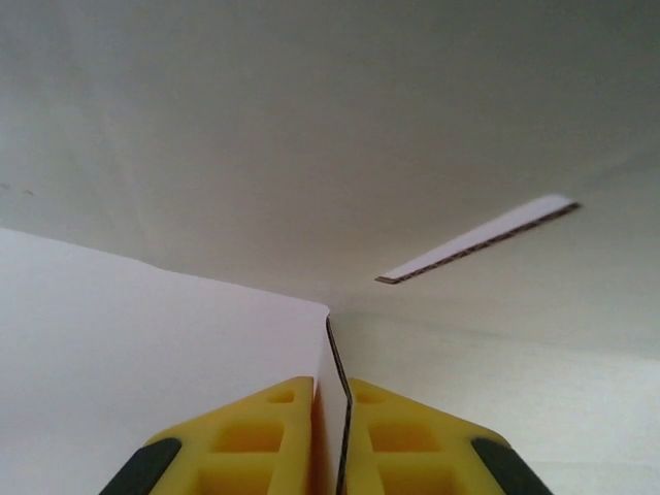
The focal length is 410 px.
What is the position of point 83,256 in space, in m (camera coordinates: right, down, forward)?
(-0.105, 0.004, 0.173)

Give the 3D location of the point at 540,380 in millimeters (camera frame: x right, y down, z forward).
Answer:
(89, 55, 167)

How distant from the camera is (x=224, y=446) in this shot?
69 millimetres

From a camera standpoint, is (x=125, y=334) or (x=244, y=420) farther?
(x=125, y=334)

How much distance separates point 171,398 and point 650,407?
0.201 meters

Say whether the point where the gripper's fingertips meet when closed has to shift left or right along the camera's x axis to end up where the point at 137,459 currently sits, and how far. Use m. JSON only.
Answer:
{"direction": "left", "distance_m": 0.029}

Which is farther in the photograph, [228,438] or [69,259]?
[69,259]

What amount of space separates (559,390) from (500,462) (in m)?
0.135

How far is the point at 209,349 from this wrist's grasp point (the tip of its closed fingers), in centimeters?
9.2

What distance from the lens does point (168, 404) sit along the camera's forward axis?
16.4 centimetres

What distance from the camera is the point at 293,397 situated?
0.081 m

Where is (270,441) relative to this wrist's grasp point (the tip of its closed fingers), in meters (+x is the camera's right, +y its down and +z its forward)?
(-0.012, 0.000, -0.021)

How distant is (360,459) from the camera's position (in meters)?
0.059

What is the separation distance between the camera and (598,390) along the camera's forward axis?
0.168 metres

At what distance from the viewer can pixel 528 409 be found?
0.167 m

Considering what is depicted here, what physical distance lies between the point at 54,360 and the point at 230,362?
72 millimetres

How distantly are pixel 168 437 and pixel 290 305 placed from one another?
4.35 inches

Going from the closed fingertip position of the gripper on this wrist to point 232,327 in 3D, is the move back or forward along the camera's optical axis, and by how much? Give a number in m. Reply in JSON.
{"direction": "forward", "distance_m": 0.078}

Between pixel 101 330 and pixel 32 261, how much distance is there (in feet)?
0.142

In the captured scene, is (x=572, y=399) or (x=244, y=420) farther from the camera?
(x=572, y=399)

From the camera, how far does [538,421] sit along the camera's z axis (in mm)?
166

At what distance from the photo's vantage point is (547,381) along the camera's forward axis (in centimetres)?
16.7

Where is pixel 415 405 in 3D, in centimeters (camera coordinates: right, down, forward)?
(1.7, 2.9, 7.5)

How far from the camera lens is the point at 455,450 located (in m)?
0.061

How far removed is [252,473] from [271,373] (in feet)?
0.369
